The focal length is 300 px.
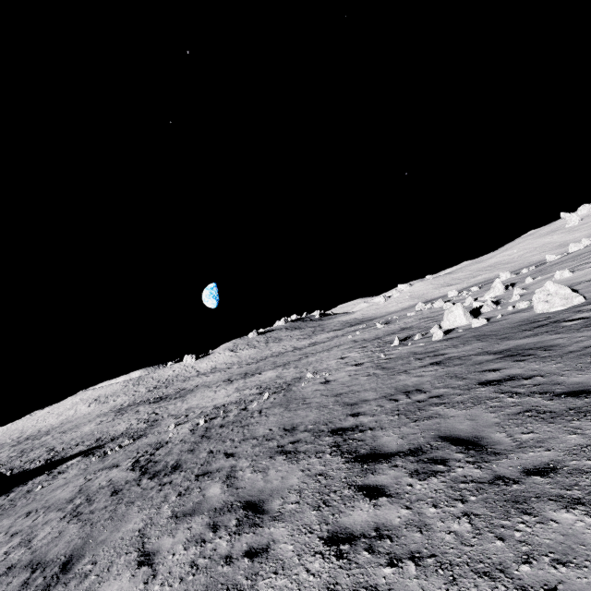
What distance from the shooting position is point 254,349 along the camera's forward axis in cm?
7862

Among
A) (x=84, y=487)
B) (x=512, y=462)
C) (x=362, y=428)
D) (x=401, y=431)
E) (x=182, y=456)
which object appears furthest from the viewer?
(x=84, y=487)

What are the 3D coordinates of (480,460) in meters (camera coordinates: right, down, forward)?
(2.89, 2.57, 4.61)

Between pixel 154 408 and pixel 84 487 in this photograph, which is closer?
pixel 84 487

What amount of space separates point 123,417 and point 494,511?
43.3 metres

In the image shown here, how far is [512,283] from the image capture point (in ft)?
98.5

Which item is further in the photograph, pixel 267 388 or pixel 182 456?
pixel 267 388

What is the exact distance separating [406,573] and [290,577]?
1.44m

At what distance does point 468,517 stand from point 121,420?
4042cm

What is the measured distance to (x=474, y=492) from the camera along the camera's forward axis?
3.98 metres

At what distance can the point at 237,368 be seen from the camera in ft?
175

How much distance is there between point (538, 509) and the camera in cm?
337

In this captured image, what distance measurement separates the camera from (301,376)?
21172 millimetres

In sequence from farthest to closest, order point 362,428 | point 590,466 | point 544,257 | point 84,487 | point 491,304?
point 544,257
point 491,304
point 84,487
point 362,428
point 590,466

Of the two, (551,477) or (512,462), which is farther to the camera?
(512,462)

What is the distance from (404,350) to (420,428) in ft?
36.0

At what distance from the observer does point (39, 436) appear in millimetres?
49719

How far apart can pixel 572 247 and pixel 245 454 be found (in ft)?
164

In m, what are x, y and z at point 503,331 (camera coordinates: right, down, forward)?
(8.90, 1.56, 12.63)

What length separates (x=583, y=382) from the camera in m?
5.90

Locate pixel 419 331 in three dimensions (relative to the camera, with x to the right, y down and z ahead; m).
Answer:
(9.37, 2.75, 22.30)

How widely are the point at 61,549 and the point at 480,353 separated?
13229mm

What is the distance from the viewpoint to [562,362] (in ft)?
23.8
